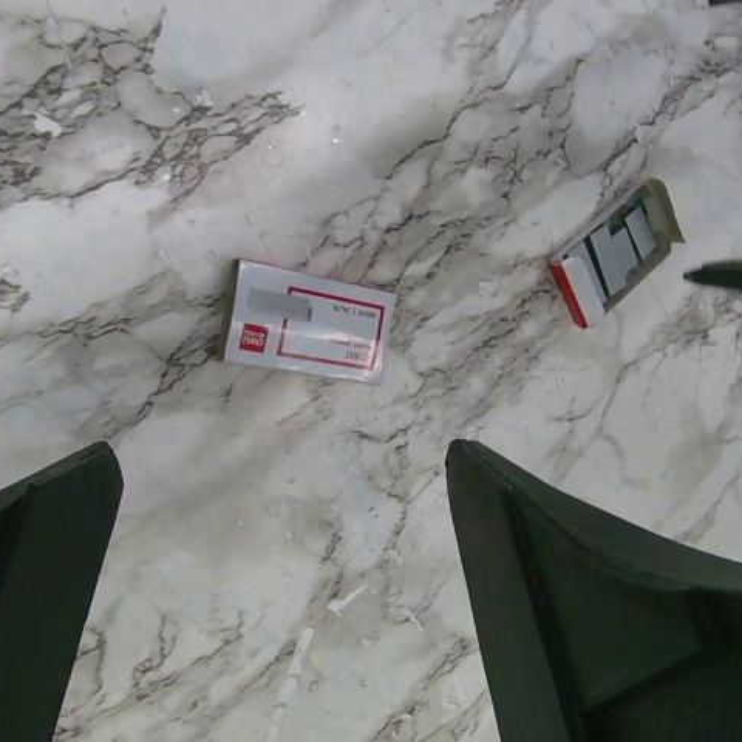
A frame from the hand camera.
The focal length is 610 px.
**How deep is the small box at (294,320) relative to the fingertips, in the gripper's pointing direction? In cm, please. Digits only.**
8.4

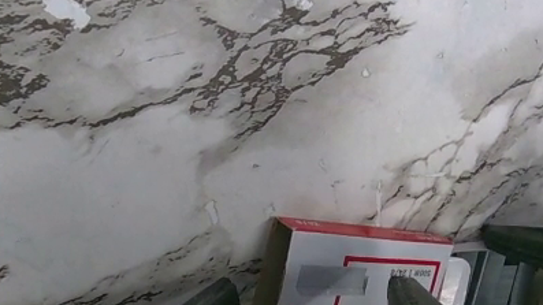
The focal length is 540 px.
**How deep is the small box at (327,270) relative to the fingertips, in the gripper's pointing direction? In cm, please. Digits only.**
0.7

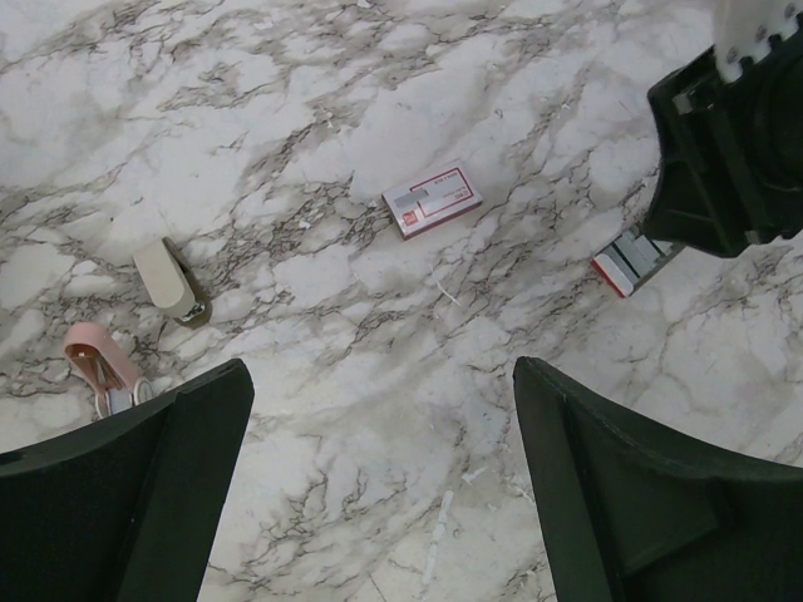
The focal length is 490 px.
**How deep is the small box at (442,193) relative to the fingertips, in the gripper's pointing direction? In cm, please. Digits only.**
22.5

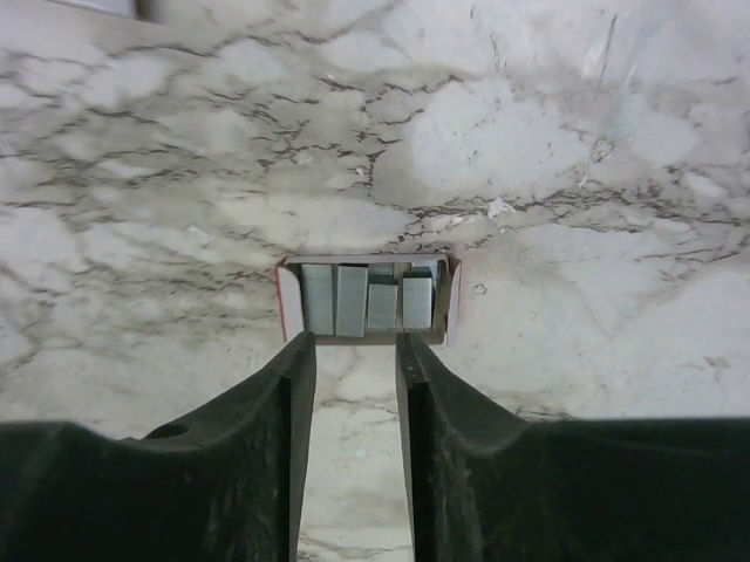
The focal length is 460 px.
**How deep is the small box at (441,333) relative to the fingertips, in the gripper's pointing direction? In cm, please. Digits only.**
3.0

